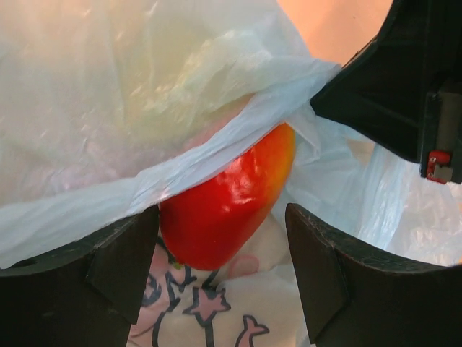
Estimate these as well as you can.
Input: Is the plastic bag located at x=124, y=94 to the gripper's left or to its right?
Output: left
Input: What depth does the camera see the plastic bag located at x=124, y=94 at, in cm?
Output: 16.4
